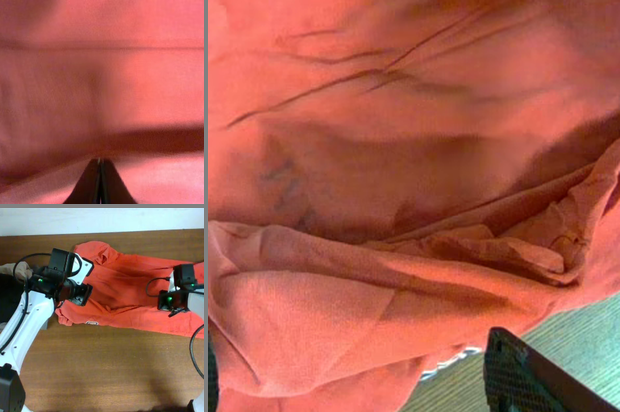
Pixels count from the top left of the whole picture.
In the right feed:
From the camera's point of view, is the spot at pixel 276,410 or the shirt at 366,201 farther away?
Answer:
shirt at 366,201
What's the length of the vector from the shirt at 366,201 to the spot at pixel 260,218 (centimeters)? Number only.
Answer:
6.2
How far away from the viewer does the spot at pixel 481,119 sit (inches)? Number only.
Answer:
10.6
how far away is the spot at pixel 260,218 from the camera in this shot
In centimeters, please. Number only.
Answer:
23.5
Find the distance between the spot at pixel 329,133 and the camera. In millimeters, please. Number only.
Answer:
249
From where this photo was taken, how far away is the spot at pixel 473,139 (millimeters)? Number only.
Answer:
265
